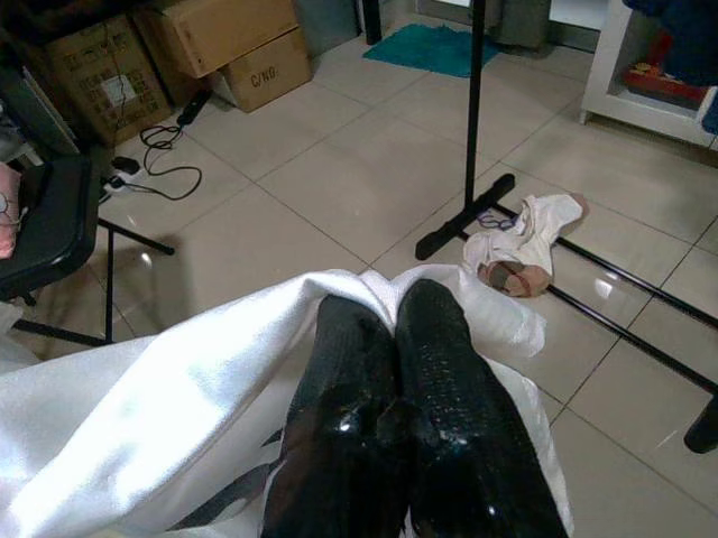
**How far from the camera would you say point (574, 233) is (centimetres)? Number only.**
107.9

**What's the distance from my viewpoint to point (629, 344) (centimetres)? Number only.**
88.8

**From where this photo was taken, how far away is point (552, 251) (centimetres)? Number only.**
105.0

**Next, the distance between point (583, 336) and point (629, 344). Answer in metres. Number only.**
0.083

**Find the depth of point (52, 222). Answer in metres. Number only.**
0.892

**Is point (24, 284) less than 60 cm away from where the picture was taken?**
No

